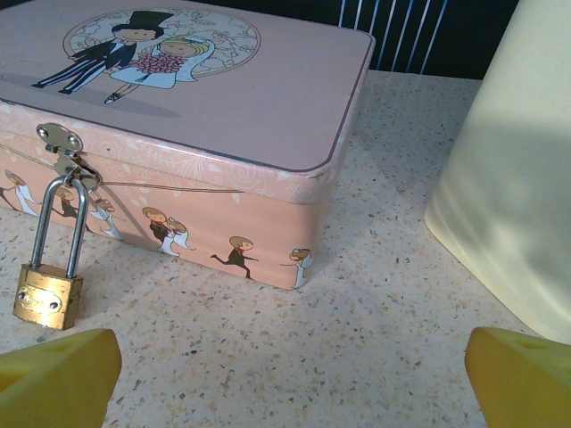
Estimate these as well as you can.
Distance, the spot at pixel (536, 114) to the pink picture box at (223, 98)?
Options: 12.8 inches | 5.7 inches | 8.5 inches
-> 5.7 inches
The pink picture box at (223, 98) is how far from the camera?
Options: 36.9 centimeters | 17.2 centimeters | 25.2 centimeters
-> 17.2 centimeters
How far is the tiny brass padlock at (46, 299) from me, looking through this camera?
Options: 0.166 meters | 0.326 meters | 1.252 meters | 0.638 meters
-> 0.166 meters
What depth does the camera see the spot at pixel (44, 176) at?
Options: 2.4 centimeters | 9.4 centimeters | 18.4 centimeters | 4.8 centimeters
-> 18.4 centimeters
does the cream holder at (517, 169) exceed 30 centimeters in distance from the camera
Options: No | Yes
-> No
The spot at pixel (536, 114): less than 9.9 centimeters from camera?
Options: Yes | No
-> No
